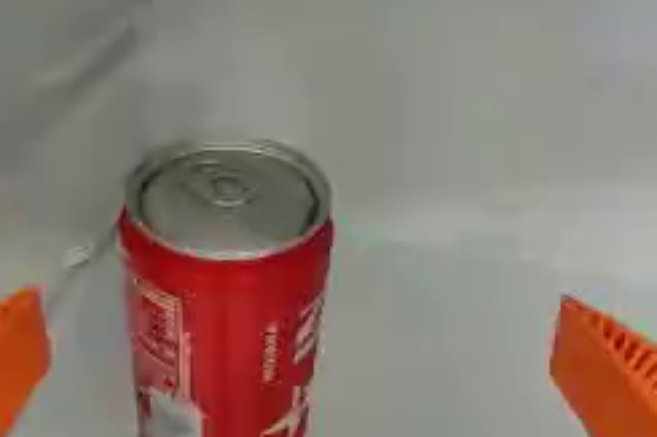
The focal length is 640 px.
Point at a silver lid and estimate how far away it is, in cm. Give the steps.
Position in the image: (248, 199)
Endpoints: (127, 201), (328, 201)
Apparent size = 328 - 127 = 201 px
Real size ≈ 5.3 cm
Depth = focal length × real size / apparent size = 640 × 5.3 / 201 = 16.9 cm
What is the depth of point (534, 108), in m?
0.29
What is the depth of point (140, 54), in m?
0.30
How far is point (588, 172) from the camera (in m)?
0.30
